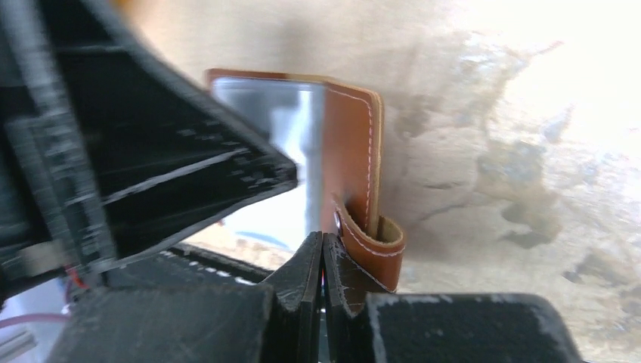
is the spot at pixel <393, 28> more distant from the lens than the spot at pixel <150, 292>

yes

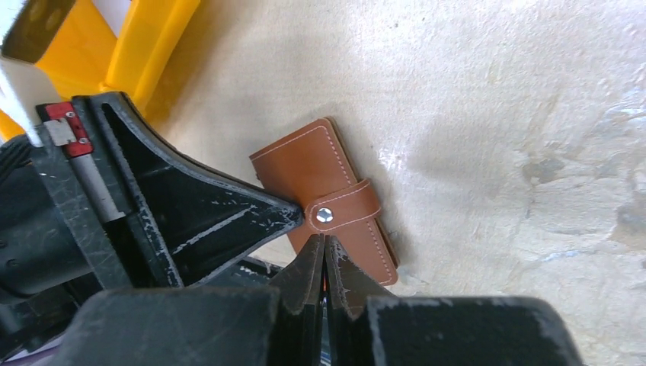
is the spot at pixel <154, 111> more distant from the lens than the spot at pixel <601, 118>

yes

